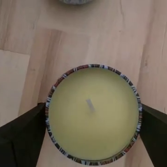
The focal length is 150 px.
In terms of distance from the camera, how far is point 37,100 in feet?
0.402

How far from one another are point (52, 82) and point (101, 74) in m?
0.048

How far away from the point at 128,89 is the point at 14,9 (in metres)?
0.113

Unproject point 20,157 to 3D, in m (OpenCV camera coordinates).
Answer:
(-0.028, 0.032, 0.064)

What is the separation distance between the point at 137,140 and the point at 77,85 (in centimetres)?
7.6

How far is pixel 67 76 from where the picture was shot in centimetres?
9.3

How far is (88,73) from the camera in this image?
0.094 meters

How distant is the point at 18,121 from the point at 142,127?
0.072m

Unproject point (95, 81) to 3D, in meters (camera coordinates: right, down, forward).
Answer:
(0.008, -0.001, 0.095)

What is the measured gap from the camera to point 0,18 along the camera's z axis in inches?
4.88

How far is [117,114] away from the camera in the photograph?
0.310 ft

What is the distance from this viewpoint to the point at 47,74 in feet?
0.408

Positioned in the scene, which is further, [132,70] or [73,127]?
[132,70]

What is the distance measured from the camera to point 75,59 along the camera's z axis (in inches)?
5.02

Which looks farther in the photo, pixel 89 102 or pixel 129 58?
pixel 129 58

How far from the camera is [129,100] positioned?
0.309 ft

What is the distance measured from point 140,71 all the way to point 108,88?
0.052 m

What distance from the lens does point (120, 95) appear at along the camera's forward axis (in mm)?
95

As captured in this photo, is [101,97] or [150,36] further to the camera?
[150,36]

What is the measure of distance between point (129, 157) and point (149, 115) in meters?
0.059

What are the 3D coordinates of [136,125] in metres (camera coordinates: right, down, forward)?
(0.032, 0.026, 0.092)
